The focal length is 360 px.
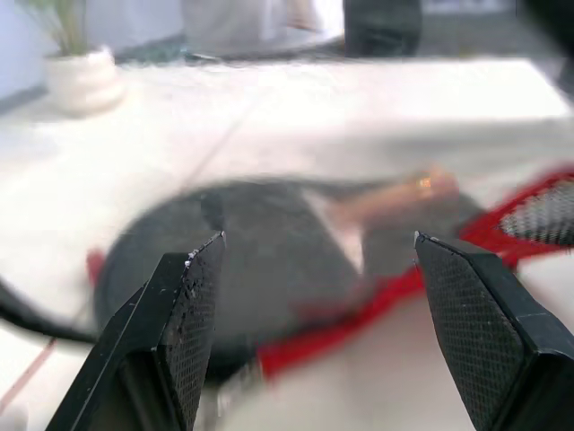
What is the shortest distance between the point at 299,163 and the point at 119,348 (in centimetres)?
29.1

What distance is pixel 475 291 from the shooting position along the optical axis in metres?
0.071

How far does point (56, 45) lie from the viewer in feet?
1.544

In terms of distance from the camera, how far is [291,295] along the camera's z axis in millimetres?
204

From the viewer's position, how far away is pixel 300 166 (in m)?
0.333

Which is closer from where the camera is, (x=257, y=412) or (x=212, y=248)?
(x=212, y=248)

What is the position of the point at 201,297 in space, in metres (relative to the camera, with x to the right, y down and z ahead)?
(-0.019, 0.018, 0.080)

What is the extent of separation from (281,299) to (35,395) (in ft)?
0.441

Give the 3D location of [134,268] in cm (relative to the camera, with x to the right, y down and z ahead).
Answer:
(-9.8, 3.2, 22.8)

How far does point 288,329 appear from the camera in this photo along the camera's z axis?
7.29 inches

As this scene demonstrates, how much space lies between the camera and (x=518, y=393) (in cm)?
6.0

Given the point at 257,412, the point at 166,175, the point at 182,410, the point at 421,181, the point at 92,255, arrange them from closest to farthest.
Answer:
the point at 182,410 → the point at 257,412 → the point at 92,255 → the point at 421,181 → the point at 166,175

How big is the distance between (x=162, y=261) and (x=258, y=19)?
33.49 inches

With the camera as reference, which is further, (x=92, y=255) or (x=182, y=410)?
(x=92, y=255)

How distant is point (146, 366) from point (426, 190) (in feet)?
0.833

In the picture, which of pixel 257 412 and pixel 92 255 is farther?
pixel 92 255

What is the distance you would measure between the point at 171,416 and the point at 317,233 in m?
0.186

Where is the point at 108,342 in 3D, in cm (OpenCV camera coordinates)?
(-3.1, 2.2, 6.0)

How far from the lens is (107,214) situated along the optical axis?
0.297 meters

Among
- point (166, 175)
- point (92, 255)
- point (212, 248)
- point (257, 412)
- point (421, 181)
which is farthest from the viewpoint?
point (166, 175)

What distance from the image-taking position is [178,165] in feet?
1.177

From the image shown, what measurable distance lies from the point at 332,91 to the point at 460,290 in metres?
0.483

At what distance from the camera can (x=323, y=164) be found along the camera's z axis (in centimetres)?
33.2
